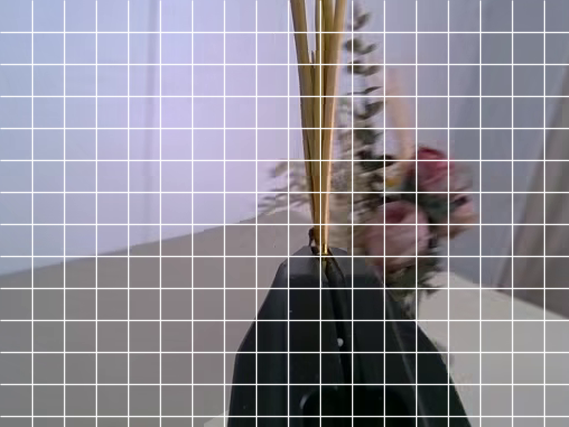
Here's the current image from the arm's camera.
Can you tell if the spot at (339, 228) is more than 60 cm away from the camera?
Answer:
no
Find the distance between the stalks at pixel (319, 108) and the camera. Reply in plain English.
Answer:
Roughly 8.9 cm.
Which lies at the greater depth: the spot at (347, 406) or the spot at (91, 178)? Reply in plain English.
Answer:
I'd go with the spot at (91, 178).
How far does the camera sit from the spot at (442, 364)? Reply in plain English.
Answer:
Approximately 6.5 cm.
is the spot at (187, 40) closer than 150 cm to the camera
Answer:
yes
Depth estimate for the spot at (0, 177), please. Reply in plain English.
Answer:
55.9 cm.
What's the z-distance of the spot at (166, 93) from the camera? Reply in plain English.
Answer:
I'd estimate 71.4 cm.
